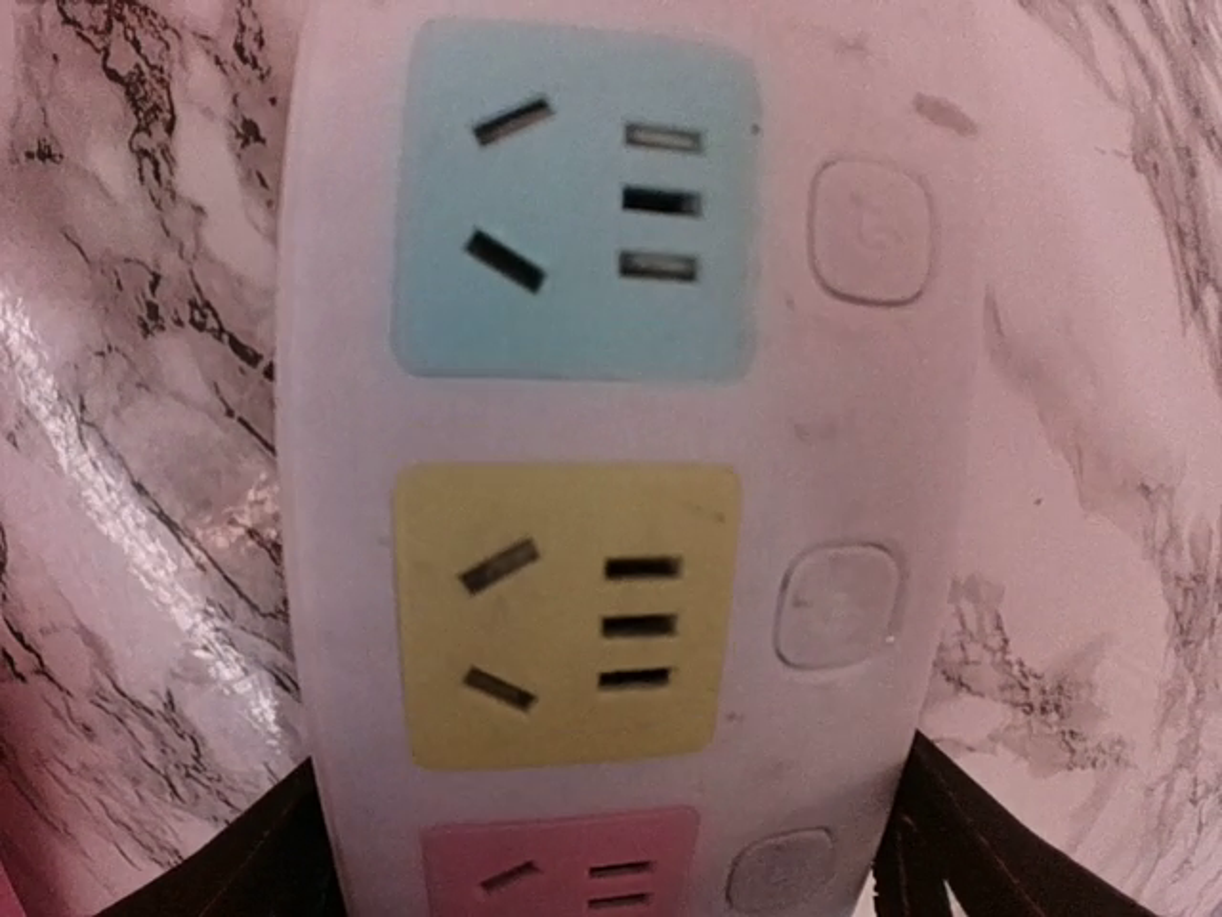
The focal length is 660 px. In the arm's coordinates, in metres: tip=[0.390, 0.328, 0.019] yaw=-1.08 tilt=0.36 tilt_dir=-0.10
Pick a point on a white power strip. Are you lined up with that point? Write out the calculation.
White power strip: at (860, 383)
Where the gripper would land: (603, 788)
Offset right in the picture ≈ 0.026 m
Offset up in the picture ≈ 0.062 m
Picture right, in the arm's axes = (cos(yaw), sin(yaw)) = (cos(-1.08), sin(-1.08)) = (0.471, -0.882)
Picture up, in the arm's axes = (-sin(yaw), cos(yaw)) = (0.882, 0.471)
Move = offset right · picture right + offset up · picture up = 0.026 · (0.471, -0.882) + 0.062 · (0.882, 0.471) = (0.067, 0.006) m
Target = tip + move = (0.390, 0.328) + (0.067, 0.006) = (0.457, 0.334) m
Length of the move = √(0.067² + 0.006²) = 0.067 m
Lined up (within 0.02 m)? 0.067 ≥ 0.02, so no
